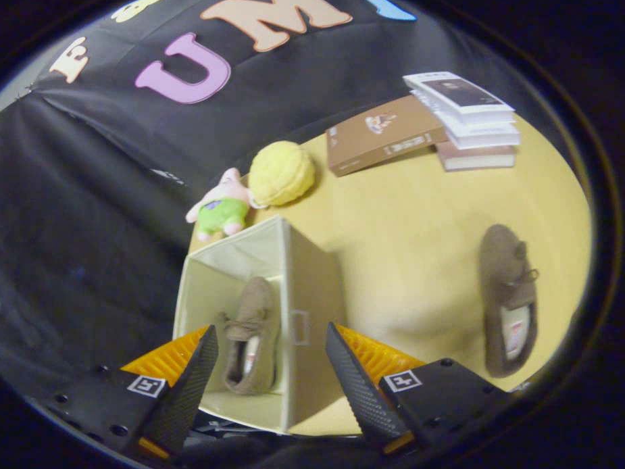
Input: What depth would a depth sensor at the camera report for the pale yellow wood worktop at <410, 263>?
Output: 30.7 cm
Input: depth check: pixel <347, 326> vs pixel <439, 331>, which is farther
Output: pixel <347, 326>
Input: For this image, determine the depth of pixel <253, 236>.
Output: 26.4 cm
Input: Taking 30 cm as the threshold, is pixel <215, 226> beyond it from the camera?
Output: yes
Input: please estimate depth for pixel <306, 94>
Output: 59.3 cm
